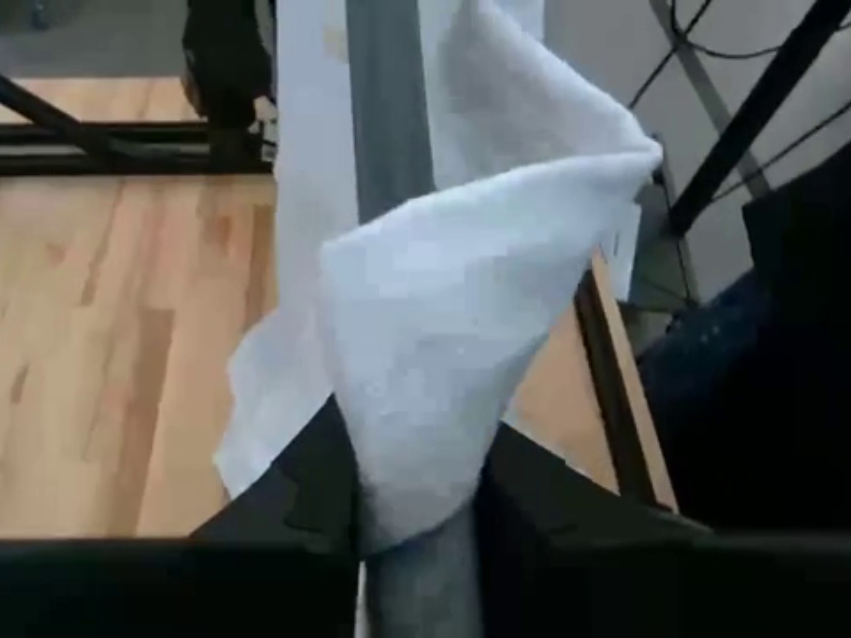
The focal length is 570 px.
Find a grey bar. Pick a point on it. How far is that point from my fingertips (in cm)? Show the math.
Where the fingertips would meet: at (400, 415), depth ≈ 10.9 cm
Grey bar: at (383, 27), depth ≈ 9.9 cm
Forward = object depth - fingertip depth = 9.9 - 10.9 = -1.0 cm
Right of the fingertips ≈ -0.4 cm
Down from the fingertips ≈ -6.9 cm
Total distance = sqrt(forward^2 + right^2 + down^2) = sqrt((-1.0)^2 + (-0.4)^2 + (-6.9)^2) = 7.0 cm
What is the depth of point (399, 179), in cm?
9.1
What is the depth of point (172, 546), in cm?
3.5
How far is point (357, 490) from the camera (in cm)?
7.1
